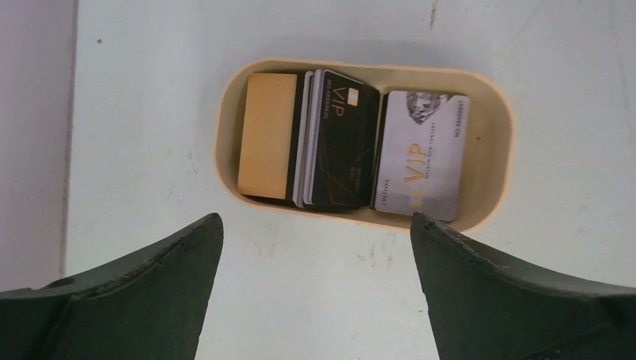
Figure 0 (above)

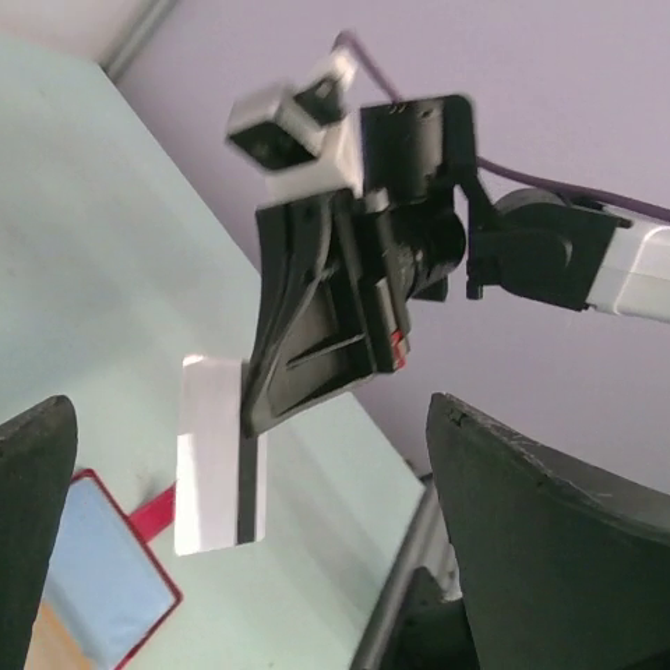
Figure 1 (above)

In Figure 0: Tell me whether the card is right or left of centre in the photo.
right

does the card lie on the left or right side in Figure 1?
left

